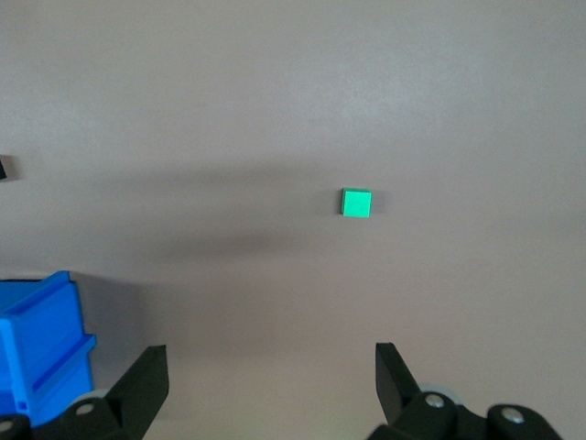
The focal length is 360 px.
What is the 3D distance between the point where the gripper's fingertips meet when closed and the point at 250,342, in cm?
44.5

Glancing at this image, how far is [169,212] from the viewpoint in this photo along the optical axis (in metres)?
0.53

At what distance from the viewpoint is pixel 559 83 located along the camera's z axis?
46.2 centimetres

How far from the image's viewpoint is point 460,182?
0.50 m

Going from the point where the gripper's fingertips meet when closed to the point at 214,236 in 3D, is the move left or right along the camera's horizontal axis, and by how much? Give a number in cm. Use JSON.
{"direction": "left", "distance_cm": 11.2}

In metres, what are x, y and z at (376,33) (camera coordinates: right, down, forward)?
(0.106, -0.245, 0.458)

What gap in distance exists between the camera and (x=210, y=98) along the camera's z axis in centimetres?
48.9

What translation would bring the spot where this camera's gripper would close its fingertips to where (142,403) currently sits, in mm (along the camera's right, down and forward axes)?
(-43, 5, -39)

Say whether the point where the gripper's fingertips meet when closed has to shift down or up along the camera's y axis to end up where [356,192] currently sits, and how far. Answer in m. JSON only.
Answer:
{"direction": "up", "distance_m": 0.100}

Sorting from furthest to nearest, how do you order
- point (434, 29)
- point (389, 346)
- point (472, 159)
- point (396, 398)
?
point (472, 159) → point (434, 29) → point (389, 346) → point (396, 398)

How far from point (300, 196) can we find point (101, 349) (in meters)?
0.43

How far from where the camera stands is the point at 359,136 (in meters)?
0.49

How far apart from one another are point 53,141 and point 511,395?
0.82m

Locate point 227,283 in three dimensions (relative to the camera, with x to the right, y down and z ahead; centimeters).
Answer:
(-10.7, 9.8, 55.8)

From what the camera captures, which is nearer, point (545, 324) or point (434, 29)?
point (434, 29)

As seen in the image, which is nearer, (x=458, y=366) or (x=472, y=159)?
(x=472, y=159)

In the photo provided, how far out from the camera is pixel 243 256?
54.5 cm

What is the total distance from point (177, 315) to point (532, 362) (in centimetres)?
58.0

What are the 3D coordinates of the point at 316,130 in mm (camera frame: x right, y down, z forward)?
(29, -126, 493)

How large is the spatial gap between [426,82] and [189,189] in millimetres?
362

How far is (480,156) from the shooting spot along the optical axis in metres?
0.49

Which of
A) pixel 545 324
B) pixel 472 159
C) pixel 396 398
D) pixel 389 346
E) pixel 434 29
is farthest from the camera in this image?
pixel 545 324

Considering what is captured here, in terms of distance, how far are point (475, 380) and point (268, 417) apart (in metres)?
0.36

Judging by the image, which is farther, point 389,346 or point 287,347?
point 287,347

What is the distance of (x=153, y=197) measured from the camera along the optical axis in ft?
1.73

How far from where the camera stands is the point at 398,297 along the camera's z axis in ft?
1.80

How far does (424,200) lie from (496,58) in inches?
8.06
